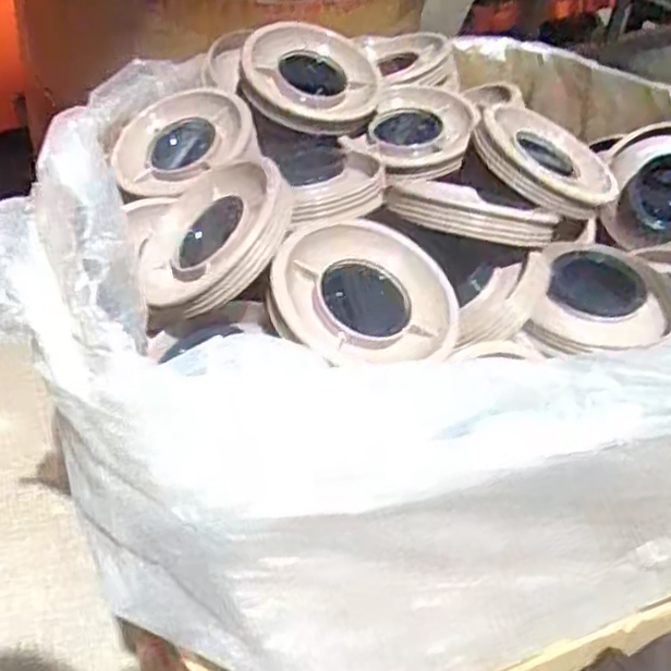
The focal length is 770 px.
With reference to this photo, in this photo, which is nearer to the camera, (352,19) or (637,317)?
(637,317)

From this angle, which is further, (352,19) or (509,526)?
(352,19)

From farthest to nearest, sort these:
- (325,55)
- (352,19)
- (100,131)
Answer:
(352,19) → (325,55) → (100,131)

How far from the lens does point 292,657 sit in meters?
0.41

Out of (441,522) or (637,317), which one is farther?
(637,317)

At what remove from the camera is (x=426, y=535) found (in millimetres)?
399

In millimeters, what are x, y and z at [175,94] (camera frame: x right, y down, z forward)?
(-144, -218, 687)

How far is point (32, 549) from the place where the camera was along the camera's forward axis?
0.98 m

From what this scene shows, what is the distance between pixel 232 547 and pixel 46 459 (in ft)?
2.61

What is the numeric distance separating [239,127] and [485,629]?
1.450 feet

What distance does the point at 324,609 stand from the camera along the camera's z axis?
409 mm

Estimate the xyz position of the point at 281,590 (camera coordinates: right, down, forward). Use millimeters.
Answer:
(-28, 132, 397)

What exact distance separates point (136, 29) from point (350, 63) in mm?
457

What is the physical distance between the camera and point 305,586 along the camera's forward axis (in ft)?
1.31

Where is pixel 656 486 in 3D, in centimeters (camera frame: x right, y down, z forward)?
(17.1, 8.0, 41.8)

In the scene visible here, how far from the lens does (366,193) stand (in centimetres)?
58.1

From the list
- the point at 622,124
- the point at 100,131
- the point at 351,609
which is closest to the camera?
the point at 351,609

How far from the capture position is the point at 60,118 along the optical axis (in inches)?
23.84

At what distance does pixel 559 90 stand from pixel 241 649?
68.2cm

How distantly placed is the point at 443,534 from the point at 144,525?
16.1 cm

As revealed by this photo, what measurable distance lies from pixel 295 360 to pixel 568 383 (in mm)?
142

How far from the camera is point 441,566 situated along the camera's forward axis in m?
0.42

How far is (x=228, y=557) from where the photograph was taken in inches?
15.18
